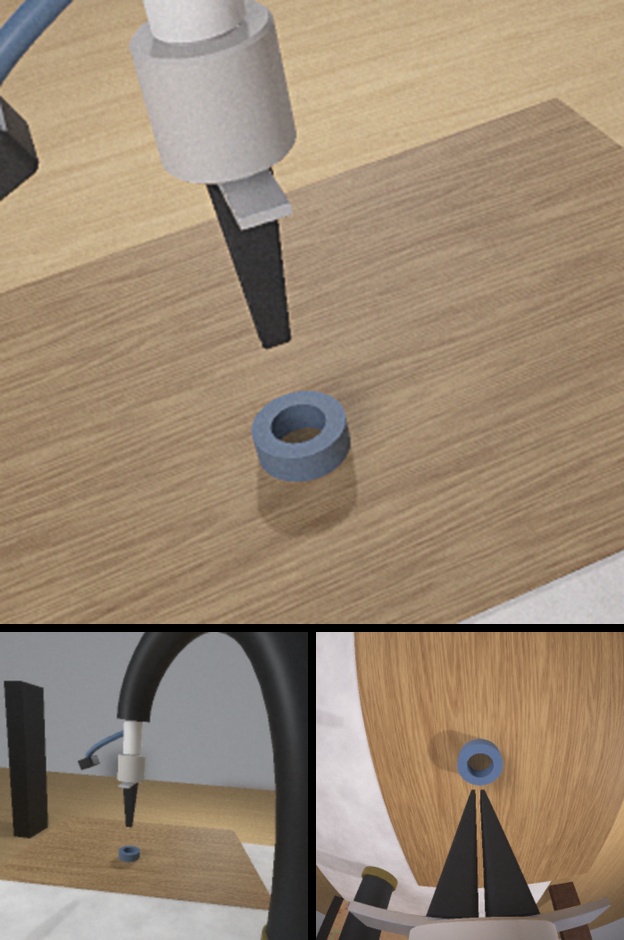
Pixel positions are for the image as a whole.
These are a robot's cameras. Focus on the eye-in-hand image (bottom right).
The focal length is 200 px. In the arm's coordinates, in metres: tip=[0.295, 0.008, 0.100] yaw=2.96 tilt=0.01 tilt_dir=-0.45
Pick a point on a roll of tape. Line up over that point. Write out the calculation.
Roll of tape: at (483, 774)
Where the gripper would land: (476, 757)
Error right in the image ~ 0.009 m
Error up in the image ~ -0.017 m
Image right, in the arm's axes = (cos(yaw), sin(yaw)) = (cos(2.96), sin(2.96)) = (-0.984, 0.181)
Image up, in the arm's axes = (-sin(yaw), cos(yaw)) = (-0.181, -0.984)
Move = error right * image right + error up * image up = 0.009 * (-0.984, 0.181) + (-0.017) * (-0.181, -0.984) = (-0.006, 0.018) m
New position = tip + move = (0.295, 0.008) + (-0.006, 0.018) = (0.289, 0.026) m
Distance to move = sqrt((-0.006)**2 + 0.018**2) = 0.019 m
Lined up before the move (within 0.02 m)? 0.019 < 0.02, so yes
